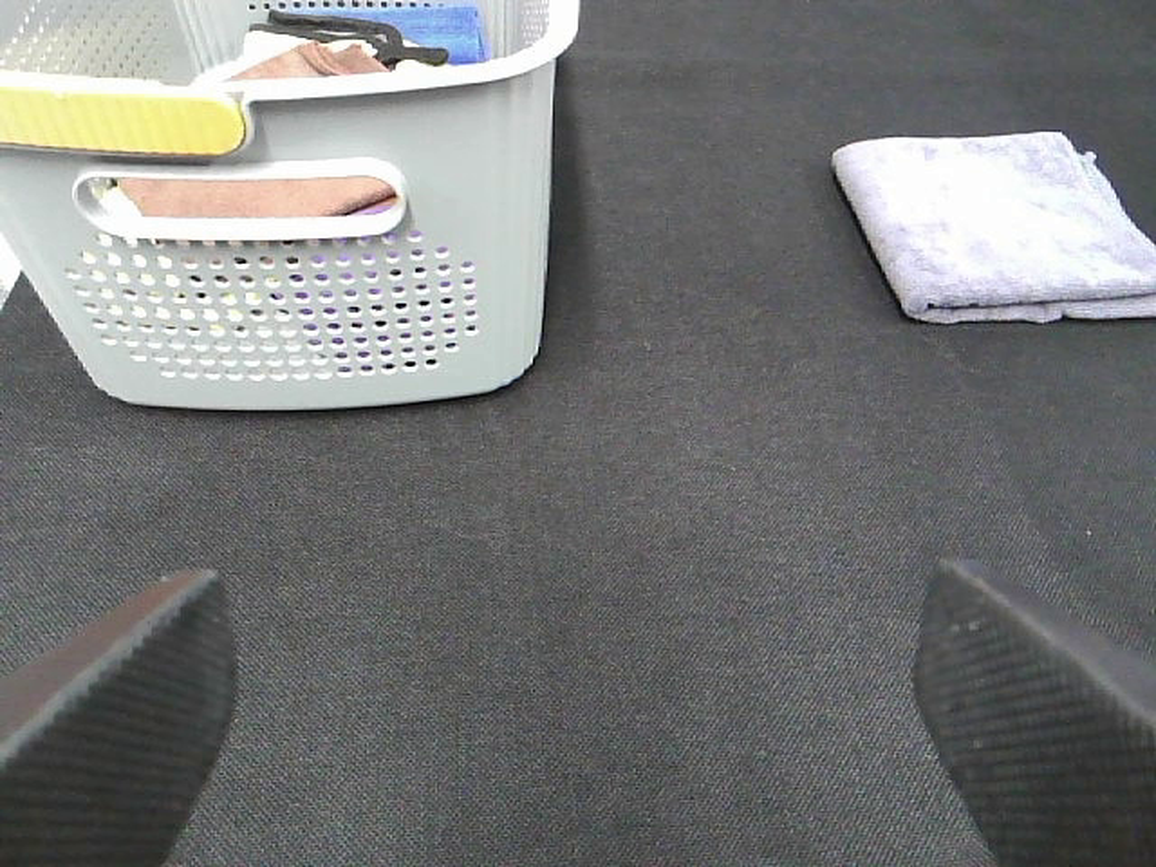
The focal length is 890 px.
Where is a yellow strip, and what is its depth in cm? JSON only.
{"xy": [116, 120], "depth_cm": 28.9}
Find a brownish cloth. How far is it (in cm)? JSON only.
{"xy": [255, 197], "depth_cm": 38.2}
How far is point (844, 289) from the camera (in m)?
0.503
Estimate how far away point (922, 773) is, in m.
0.335
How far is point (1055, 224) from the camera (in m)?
0.510
